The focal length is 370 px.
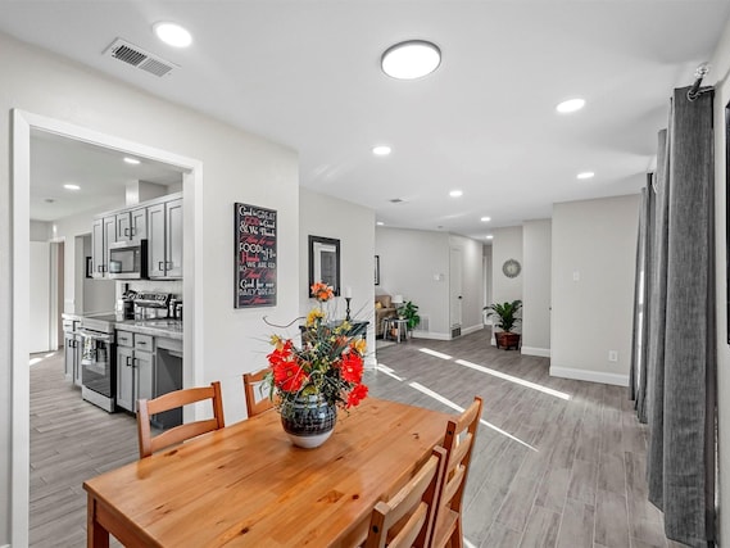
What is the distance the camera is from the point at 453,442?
3.86 ft

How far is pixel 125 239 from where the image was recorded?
429cm

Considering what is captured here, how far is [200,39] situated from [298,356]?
5.11ft

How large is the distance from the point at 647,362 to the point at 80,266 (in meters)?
8.11

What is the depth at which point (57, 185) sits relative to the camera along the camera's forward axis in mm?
4452

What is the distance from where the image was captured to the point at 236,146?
2.72 meters

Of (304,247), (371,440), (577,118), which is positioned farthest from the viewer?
(304,247)

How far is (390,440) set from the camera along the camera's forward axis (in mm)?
1489

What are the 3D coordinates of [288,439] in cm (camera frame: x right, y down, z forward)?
(-31, 67, 148)

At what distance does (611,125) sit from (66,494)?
14.9 ft

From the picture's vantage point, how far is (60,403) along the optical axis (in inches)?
152

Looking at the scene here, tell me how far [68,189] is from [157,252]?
1.99 m

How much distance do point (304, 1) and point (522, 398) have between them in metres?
4.36

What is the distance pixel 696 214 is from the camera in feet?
6.19

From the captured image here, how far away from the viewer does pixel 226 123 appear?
8.64 ft

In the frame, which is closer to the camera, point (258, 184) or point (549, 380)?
point (258, 184)

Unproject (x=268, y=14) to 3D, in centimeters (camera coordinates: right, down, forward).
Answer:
(-42, -112, 157)

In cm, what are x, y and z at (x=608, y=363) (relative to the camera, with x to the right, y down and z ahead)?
(321, 119, 503)

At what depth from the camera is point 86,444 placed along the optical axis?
295 cm

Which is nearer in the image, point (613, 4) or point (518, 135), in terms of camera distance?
point (613, 4)

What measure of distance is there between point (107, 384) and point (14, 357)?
2.39 metres

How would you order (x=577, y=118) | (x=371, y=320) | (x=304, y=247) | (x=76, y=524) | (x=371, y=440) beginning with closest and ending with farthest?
(x=371, y=440)
(x=76, y=524)
(x=577, y=118)
(x=304, y=247)
(x=371, y=320)

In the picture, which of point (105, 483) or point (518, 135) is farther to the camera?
point (518, 135)
